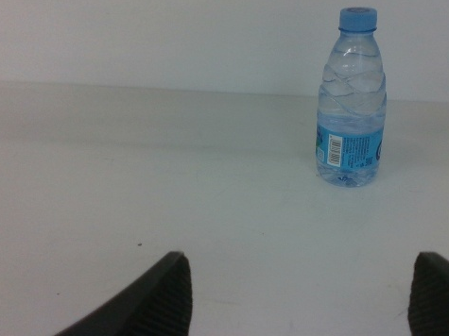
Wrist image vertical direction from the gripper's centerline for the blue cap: up
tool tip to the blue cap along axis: 26.8 cm
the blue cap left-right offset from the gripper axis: right by 5.5 cm
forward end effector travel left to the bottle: 27.6 cm
